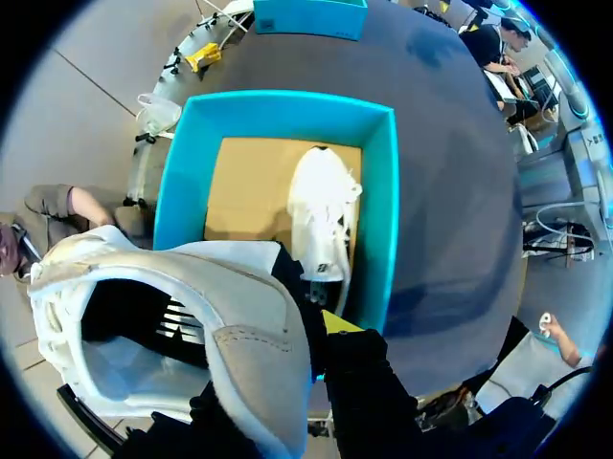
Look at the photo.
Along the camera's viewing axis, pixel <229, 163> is 35.0 cm out.
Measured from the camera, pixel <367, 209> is 31.4 cm away.
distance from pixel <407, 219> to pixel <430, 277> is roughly 13.7 cm
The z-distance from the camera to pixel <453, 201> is 37.1 cm.
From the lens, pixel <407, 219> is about 36.5 cm away.
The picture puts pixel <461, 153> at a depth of 37.6 cm.
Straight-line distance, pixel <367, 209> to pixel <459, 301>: 34.5 cm.
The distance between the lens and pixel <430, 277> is 36.4 cm.
